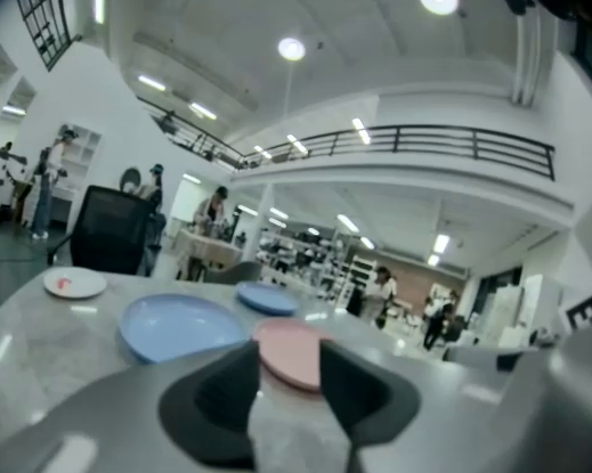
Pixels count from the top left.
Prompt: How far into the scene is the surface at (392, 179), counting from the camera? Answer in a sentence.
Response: The surface at (392, 179) has a depth from the camera of 7.4ft.

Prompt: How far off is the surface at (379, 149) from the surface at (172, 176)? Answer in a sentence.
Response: Going straight from the surface at (172, 176) to the surface at (379, 149) covers 13.4ft.

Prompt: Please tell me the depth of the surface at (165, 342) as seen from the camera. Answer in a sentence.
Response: Looking through the camera, the surface at (165, 342) is about 0.7ft away.

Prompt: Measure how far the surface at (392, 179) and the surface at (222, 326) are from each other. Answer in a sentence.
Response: A straight line from the surface at (392, 179) to the surface at (222, 326) would be 8.8ft long.

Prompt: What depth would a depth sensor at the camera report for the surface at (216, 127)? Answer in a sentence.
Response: In camera coordinates, the surface at (216, 127) has a depth of 22.9ft.

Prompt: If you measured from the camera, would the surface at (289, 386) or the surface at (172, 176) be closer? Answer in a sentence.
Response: The nearer to the camera, of the surface at (289, 386) and the surface at (172, 176), is the surface at (289, 386).

